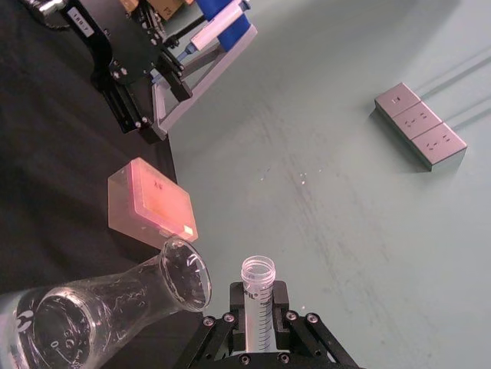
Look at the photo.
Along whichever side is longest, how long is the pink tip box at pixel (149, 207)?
13.8 cm.

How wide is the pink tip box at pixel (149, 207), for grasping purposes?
9.4 cm.

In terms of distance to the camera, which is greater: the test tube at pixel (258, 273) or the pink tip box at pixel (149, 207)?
The pink tip box.

